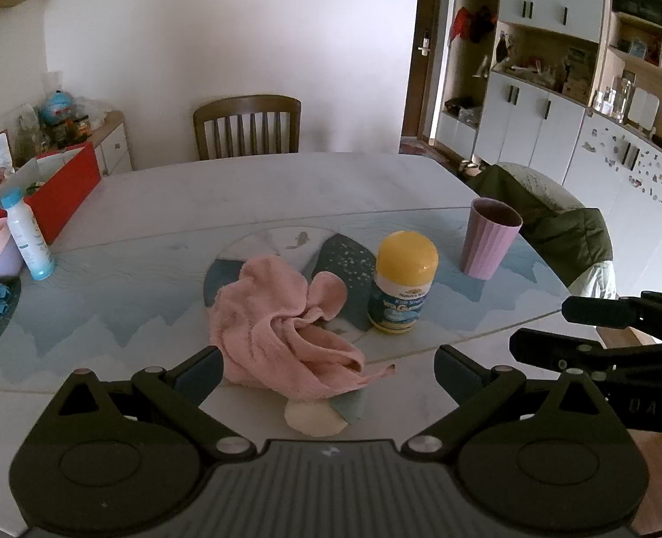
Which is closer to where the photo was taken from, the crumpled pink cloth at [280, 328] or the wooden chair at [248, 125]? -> the crumpled pink cloth
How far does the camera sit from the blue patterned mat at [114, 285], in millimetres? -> approximately 390 millimetres
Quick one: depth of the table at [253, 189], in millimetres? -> approximately 615 millimetres
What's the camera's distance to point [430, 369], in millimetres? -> approximately 329 millimetres
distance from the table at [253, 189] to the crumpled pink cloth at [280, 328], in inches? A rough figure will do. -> approximately 16 inches
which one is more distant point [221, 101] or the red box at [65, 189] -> point [221, 101]
